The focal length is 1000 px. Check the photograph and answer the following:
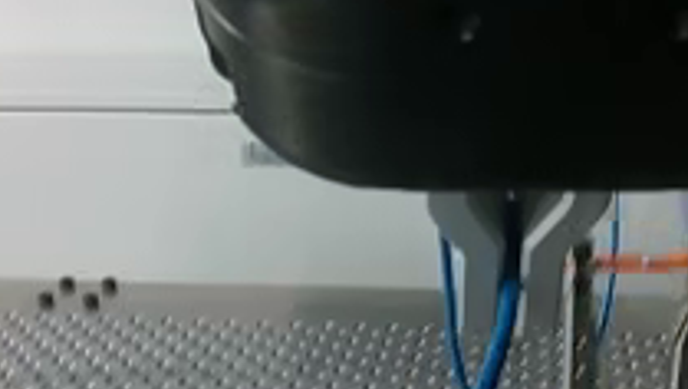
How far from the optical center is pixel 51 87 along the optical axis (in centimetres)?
121.6

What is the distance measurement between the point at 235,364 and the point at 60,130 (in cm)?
68.2

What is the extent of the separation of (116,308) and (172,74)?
2.091 feet

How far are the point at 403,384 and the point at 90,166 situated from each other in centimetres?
73.5

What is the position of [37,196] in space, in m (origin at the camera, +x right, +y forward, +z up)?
(-0.352, 1.197, -0.004)

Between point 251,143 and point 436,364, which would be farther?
point 251,143

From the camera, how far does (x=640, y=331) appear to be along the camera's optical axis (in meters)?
0.577

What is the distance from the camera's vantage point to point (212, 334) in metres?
0.600

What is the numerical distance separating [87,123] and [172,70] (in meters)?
0.155

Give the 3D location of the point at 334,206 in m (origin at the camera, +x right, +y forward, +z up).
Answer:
(-0.011, 1.135, -0.013)

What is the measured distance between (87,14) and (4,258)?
0.356 metres

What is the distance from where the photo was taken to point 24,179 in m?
1.195

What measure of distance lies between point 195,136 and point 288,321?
0.560m

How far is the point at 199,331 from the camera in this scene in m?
0.608

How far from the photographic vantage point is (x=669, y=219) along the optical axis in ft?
3.478

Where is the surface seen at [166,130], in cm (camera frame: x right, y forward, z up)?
(-19.7, 114.8, 7.0)

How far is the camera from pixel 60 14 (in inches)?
54.90

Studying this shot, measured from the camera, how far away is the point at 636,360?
21.21 inches

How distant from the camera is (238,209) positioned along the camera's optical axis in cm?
115.5

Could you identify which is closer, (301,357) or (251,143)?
(301,357)
